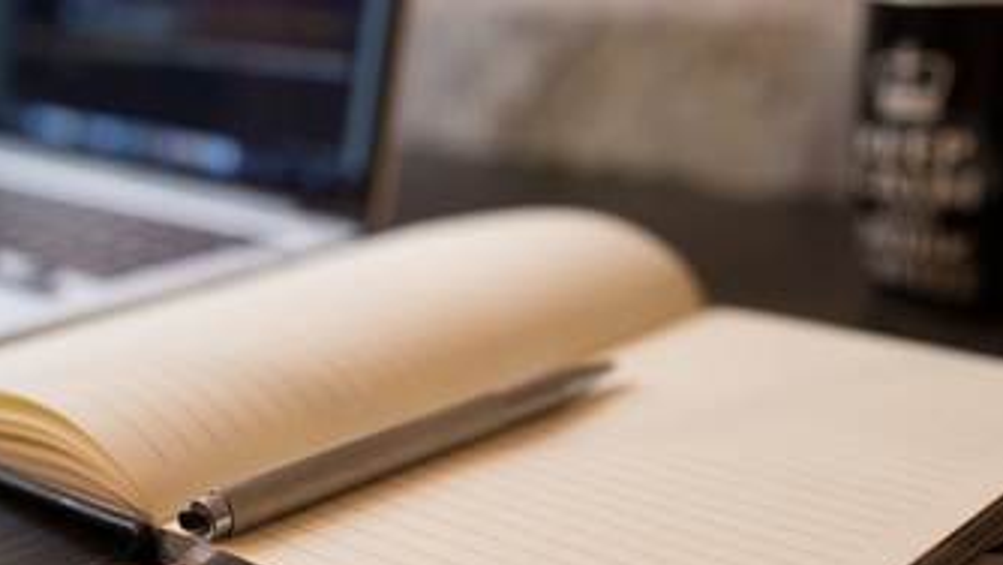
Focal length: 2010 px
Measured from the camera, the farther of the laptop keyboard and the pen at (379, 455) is the laptop keyboard.
